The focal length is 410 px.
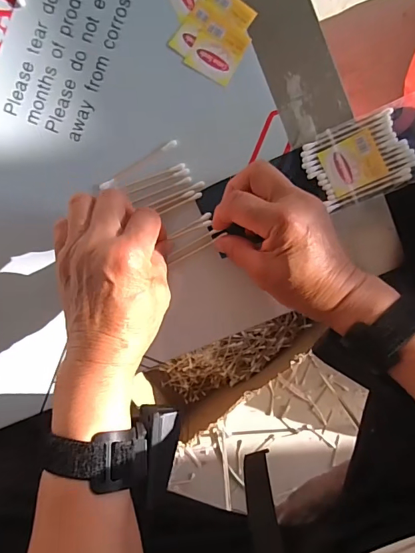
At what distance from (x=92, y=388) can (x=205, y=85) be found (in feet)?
0.825

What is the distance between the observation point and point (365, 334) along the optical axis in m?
0.274

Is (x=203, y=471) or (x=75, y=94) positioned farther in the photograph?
(x=203, y=471)

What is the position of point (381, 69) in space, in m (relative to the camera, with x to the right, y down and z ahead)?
(0.316, -0.377, 0.752)

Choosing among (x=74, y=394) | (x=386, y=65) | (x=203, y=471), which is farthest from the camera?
(x=203, y=471)

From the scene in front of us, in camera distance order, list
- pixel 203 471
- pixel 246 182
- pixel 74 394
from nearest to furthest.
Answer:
pixel 74 394
pixel 246 182
pixel 203 471

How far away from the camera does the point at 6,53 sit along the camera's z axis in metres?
0.339

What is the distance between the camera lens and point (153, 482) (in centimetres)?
29.3

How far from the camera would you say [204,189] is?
1.140ft

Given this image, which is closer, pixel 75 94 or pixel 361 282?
pixel 361 282

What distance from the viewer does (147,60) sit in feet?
1.109

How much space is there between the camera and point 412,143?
0.329 metres

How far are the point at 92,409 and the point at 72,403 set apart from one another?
1.6 centimetres

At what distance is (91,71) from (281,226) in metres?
0.209

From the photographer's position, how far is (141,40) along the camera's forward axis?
337mm

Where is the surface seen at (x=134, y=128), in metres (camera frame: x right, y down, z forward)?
(-0.061, -0.123, 0.343)

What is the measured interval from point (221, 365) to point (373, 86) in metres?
0.583

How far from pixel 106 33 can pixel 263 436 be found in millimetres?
741

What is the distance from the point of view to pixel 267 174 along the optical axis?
0.296 m

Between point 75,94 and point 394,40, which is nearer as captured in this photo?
point 75,94

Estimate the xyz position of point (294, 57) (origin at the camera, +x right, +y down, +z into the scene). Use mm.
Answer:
(71, -179, 338)

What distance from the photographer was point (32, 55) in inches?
13.34

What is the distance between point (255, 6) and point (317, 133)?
0.370 feet
